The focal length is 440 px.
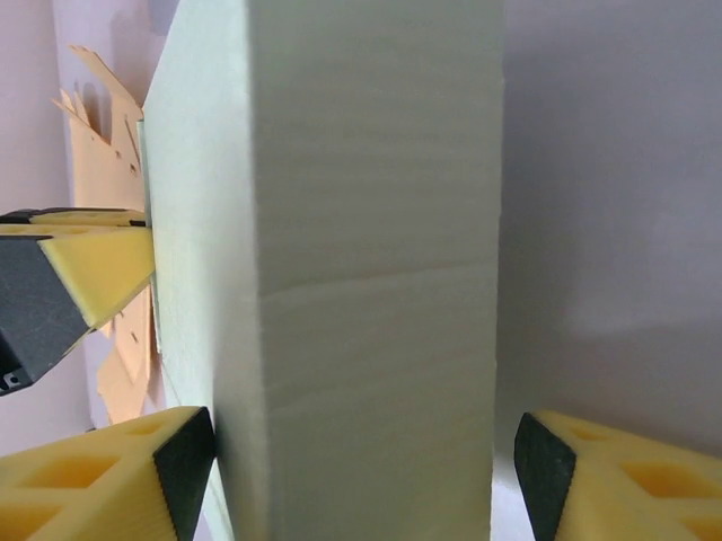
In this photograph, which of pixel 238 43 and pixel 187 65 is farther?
pixel 187 65

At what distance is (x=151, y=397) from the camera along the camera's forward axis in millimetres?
356

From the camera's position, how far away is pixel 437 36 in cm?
6.2

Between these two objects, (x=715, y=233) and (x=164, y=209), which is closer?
(x=715, y=233)

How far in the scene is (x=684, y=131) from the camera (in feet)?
0.243

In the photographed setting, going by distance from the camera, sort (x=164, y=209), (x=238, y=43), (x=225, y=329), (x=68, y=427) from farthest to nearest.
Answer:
(x=68, y=427)
(x=164, y=209)
(x=225, y=329)
(x=238, y=43)

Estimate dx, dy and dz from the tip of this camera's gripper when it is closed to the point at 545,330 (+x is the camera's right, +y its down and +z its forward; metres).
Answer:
(0.039, -0.021, 0.002)

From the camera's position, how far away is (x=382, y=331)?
0.065 m

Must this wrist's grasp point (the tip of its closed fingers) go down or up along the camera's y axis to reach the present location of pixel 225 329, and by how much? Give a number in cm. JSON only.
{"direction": "up", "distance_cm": 2.4}

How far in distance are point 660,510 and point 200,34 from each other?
9.9 centimetres

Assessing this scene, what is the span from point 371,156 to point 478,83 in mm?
21

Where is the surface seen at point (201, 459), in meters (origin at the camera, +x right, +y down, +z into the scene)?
(-0.032, 0.038, 0.088)

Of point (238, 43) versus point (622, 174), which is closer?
point (238, 43)

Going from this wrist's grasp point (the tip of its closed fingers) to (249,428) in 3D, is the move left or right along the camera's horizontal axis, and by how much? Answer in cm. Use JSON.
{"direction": "left", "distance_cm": 1.7}

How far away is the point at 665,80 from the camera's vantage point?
75 mm

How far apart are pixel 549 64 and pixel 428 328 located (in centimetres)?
6.2

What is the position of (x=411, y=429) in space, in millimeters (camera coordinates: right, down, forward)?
(8, 25, 70)

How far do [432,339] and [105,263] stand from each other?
5.80 inches

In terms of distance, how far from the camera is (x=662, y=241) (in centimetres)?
7.8

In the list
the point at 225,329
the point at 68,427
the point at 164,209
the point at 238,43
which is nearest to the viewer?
the point at 238,43

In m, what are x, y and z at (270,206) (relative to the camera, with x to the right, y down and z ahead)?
(-0.011, -0.008, 0.057)

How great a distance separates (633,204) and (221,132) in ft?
0.240

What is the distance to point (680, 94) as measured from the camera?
74mm

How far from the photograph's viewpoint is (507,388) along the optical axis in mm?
105

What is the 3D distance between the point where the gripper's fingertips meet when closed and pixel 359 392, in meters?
0.033

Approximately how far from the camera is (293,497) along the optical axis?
6.4 cm
